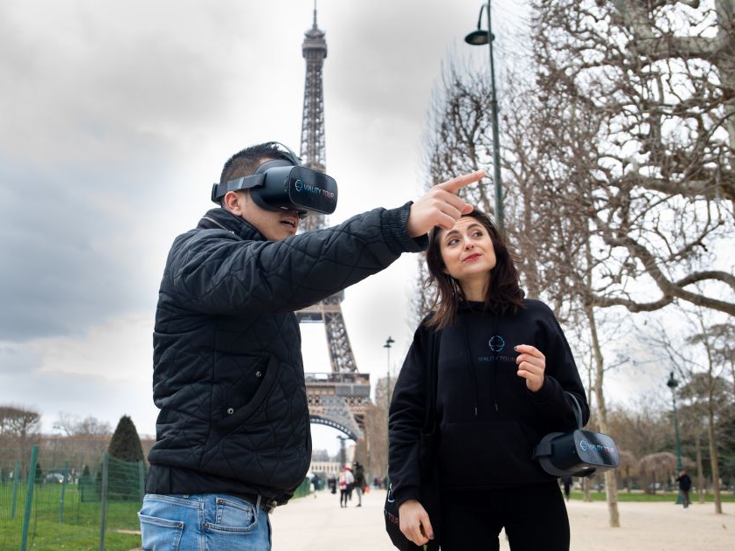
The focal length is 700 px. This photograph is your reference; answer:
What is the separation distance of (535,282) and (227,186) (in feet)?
33.0

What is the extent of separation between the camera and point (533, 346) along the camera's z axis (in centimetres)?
253

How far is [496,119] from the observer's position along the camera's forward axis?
12.2 meters

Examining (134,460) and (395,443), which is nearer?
(395,443)

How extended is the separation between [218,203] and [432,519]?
131cm

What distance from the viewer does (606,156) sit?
9.02m

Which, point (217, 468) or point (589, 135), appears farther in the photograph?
point (589, 135)

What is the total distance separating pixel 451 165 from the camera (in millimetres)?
17515

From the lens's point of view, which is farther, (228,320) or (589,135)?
(589,135)

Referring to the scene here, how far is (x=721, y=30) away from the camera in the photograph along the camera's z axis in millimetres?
8131

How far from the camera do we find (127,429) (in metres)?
20.7

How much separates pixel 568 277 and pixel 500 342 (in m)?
7.61

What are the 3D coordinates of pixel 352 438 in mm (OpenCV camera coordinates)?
(-1207, 13242, 56355)

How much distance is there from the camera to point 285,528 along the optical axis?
14702 millimetres

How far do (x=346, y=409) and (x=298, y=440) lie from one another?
183ft

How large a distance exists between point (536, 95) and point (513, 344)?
10071 mm

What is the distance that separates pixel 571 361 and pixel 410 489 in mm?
776

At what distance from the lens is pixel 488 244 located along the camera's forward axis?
272cm

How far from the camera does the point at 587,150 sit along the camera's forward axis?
365 inches

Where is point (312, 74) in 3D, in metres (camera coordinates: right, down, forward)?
(-5.57, -20.33, 70.36)

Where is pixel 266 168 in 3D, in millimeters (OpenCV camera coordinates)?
(-308, -326, 2131)

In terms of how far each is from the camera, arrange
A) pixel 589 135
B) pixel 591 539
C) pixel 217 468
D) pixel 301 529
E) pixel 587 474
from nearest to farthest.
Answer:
1. pixel 217 468
2. pixel 587 474
3. pixel 589 135
4. pixel 591 539
5. pixel 301 529

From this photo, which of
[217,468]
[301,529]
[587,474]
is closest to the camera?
[217,468]
